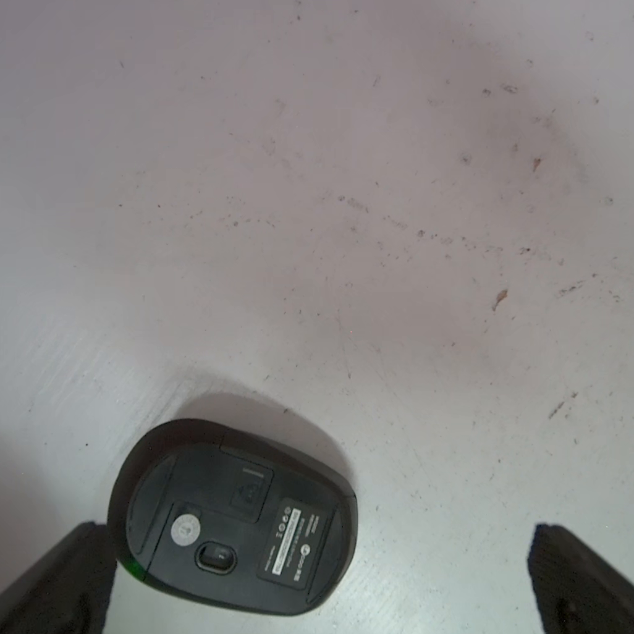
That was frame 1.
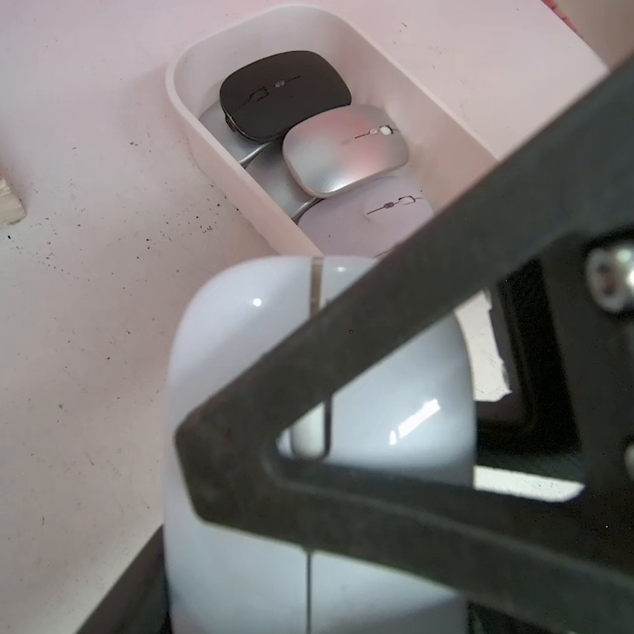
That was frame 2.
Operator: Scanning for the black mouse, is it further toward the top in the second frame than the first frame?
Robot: yes
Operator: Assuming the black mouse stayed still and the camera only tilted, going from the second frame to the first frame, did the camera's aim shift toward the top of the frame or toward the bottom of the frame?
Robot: toward the top of the frame
